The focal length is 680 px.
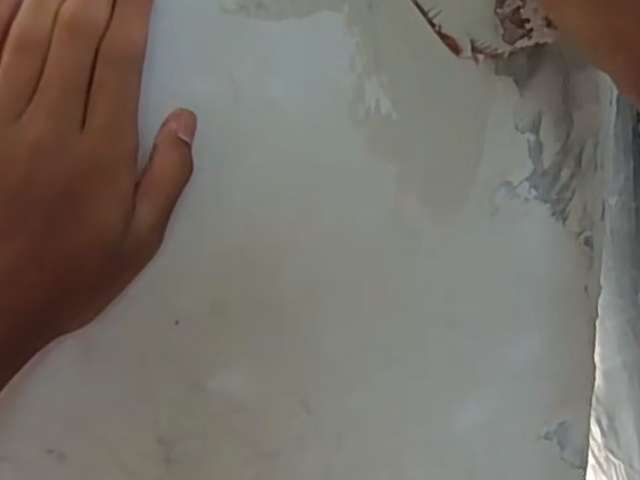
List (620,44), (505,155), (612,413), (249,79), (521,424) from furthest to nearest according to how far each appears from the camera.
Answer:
(612,413) > (521,424) > (505,155) > (249,79) > (620,44)

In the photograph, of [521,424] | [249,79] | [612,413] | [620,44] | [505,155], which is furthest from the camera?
[612,413]

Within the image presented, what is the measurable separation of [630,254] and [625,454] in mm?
172

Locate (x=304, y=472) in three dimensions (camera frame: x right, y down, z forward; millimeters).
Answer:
(-7, 121, 369)

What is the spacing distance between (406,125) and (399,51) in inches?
1.47

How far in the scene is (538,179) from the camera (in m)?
0.368

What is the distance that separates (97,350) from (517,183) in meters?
0.227

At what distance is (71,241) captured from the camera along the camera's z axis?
279 mm

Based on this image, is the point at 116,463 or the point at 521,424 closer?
the point at 116,463

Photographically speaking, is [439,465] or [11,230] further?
[439,465]

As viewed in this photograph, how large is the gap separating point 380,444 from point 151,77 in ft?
0.723

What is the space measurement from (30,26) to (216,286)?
0.137 metres

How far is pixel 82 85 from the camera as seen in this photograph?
0.283m

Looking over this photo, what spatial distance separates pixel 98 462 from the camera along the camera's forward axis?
33.9cm

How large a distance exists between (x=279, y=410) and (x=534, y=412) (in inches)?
6.09

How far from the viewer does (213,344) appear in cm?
34.5

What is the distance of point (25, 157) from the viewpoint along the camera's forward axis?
277mm

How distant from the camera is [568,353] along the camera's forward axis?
0.396 metres

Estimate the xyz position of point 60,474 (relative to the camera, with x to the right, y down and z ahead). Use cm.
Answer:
(-11.5, 10.6, 33.5)

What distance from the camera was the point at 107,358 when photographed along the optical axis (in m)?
0.332

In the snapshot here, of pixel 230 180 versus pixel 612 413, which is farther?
pixel 612 413

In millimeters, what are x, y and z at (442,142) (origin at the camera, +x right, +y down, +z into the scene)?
(64, -51, 348)

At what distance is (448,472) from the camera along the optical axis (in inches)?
15.25
